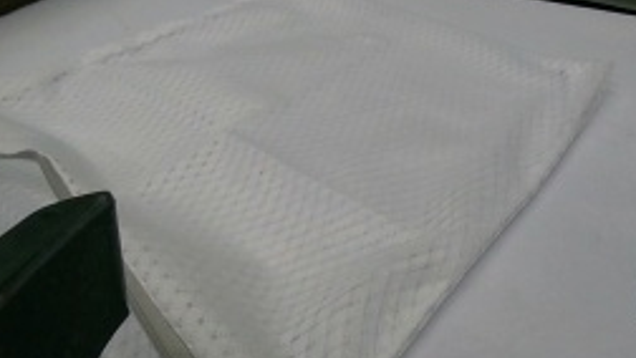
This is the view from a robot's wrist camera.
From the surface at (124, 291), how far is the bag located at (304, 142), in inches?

The distance is about 7.6in.

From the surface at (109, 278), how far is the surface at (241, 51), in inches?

The distance is about 11.7in.

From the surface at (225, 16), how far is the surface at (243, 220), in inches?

The distance is about 8.9in.

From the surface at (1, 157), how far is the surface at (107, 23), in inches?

The distance is about 6.7in.

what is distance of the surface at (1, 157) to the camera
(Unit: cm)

I'd estimate 27.3cm.

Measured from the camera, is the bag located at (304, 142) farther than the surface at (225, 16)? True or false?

false

